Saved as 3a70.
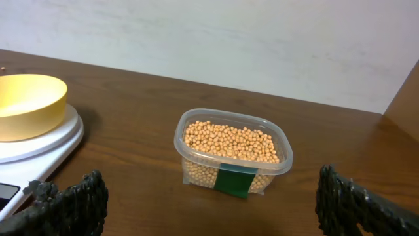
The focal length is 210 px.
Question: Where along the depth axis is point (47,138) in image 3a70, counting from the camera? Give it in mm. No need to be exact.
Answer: About 279 mm

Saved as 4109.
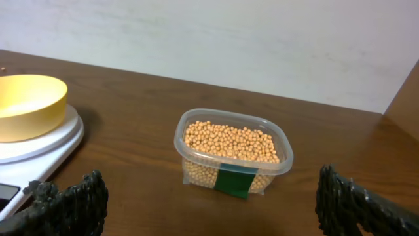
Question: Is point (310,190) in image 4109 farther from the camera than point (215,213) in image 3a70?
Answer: Yes

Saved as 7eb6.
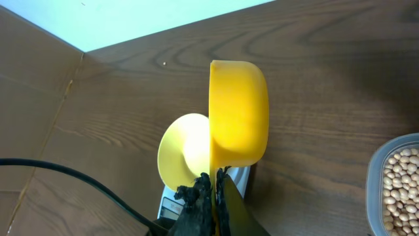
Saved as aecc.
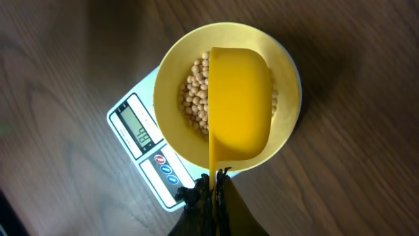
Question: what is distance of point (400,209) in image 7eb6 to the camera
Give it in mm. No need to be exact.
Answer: About 198 mm

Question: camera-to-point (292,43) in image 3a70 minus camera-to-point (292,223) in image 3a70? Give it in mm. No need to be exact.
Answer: About 290 mm

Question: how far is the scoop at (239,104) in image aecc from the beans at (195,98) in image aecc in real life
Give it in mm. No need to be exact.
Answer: About 113 mm

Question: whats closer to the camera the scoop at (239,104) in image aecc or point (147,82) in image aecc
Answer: The scoop at (239,104) in image aecc

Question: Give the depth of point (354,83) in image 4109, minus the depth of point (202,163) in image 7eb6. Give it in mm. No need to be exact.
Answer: 275 mm

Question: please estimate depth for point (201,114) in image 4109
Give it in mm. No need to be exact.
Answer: About 338 mm

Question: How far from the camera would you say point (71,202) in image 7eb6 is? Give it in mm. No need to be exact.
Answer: About 591 mm

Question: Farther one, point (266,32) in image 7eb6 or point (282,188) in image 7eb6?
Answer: Point (266,32) in image 7eb6

